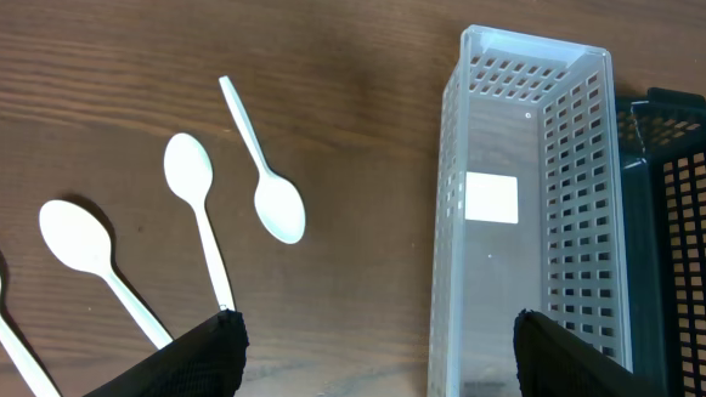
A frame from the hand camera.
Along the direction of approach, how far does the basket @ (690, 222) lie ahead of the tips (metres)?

About 0.236 m

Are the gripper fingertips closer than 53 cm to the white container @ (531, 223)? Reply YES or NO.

YES

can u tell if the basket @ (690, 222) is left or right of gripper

Right

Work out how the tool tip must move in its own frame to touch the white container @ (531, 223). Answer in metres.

0.148 m to the right; 0.120 m down; 0.253 m forward

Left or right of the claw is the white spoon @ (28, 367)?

Left

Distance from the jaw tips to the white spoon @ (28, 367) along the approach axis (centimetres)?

About 13.0 cm

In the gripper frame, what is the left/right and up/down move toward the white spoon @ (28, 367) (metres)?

0.255 m to the left; 0.170 m down

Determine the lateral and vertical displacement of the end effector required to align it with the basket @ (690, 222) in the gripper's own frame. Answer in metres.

0.286 m to the right; 0.109 m down

